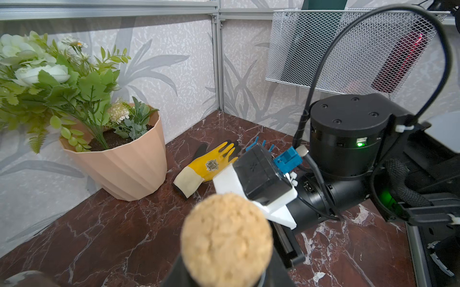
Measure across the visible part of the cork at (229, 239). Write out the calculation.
Actual size ≈ 4.0 cm
Edges: (180, 239), (273, 239)
Size in pixels = 273 − 180 = 93 px
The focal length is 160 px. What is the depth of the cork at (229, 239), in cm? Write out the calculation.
Depth = focal length × actual size / size in pixels = 160 × 4.0 / 93 = 6.9 cm
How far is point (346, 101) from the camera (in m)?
0.155
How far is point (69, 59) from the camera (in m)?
0.281
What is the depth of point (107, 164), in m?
0.319
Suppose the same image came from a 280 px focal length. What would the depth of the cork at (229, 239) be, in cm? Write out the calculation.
Depth = focal length × actual size / size in pixels = 280 × 4.0 / 93 = 12.0 cm
